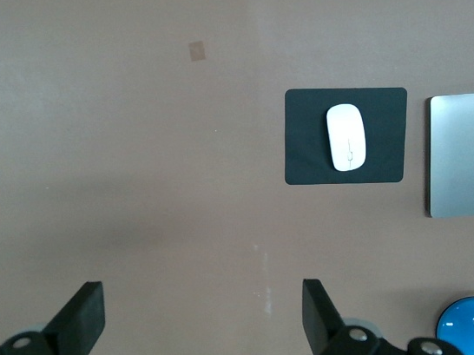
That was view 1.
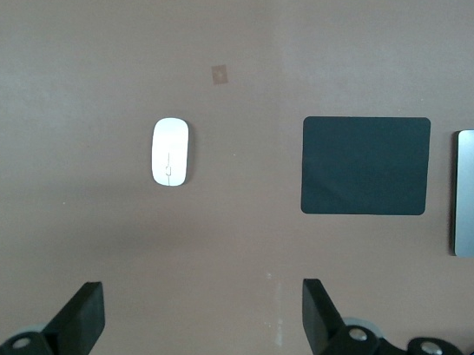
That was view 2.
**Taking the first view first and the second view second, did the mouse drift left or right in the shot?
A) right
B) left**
B)

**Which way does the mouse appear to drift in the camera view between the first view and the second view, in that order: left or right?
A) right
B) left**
B)

